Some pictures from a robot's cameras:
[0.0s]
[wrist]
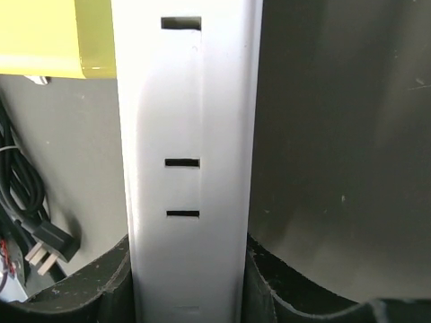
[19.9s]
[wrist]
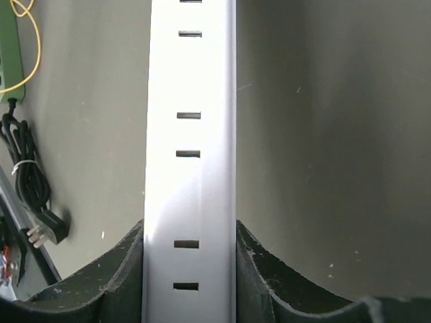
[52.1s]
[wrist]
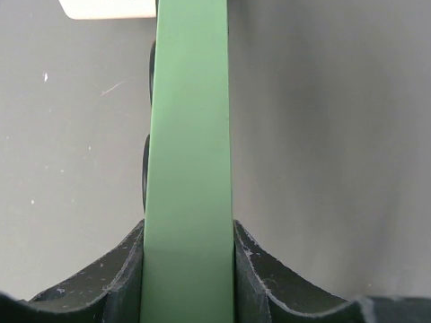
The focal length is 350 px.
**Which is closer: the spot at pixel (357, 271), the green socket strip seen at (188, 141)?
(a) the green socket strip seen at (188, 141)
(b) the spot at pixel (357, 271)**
(a)

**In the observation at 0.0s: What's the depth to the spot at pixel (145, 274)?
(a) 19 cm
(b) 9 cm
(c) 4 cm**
(b)

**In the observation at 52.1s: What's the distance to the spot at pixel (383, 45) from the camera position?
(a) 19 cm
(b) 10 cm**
(a)

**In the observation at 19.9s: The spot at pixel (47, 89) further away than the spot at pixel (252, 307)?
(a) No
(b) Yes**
(b)

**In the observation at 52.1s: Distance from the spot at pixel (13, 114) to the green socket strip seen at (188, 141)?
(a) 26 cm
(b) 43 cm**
(a)

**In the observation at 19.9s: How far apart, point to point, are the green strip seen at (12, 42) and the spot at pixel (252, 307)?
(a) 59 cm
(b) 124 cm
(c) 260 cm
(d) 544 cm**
(a)

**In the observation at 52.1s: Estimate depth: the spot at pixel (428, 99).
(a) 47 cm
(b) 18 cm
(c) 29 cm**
(b)

